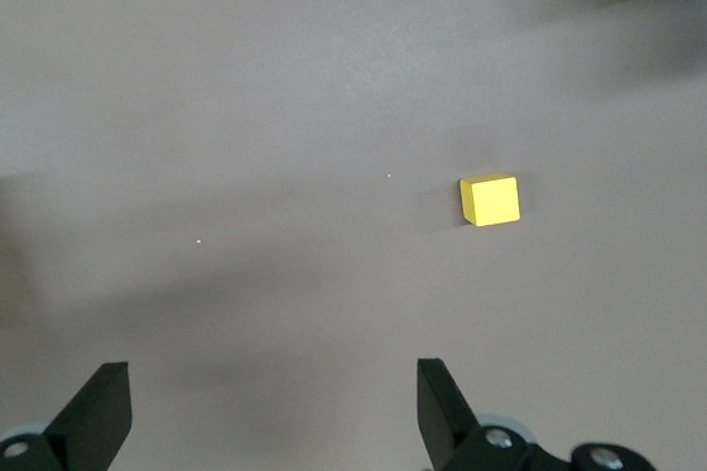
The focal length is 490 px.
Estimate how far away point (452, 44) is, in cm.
56.8
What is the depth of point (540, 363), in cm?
62.1
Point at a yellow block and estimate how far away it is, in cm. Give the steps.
Location: (489, 196)
Edges: (463, 202), (518, 196)
Apparent size = sqrt((518 - 463)^2 + (202 - 196)^2) = 55 px
Actual size: about 6.1 cm
Depth = focal length * actual size / apparent size = 490 * 6.1 / 55 = 54.3 cm
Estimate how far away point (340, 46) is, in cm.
56.9
